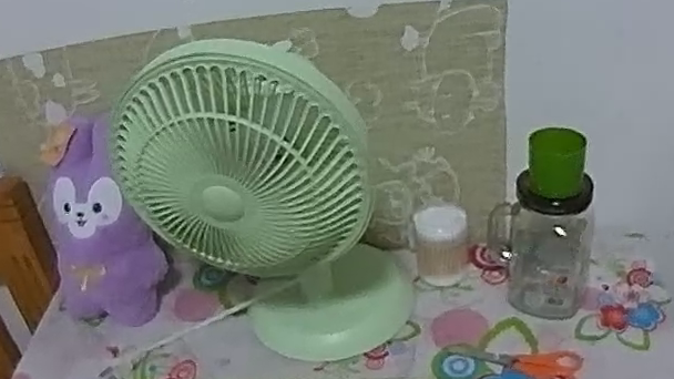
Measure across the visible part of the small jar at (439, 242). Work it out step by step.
Real size ~ 8.8 cm
Edge pixels: (439, 205), (439, 286)
Size in the image = 286 - 205 = 81 px
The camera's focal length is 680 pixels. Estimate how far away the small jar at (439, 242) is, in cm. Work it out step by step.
Distance = focal length * real size / size in the image = 680 * 8.8 / 81 = 73.9 cm
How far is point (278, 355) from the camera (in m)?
0.662
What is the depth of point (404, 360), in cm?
64.6
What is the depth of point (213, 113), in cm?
45.3
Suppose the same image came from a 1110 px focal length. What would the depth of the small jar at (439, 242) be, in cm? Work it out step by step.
Distance = focal length * real size / size in the image = 1110 * 8.8 / 81 = 120.6 cm
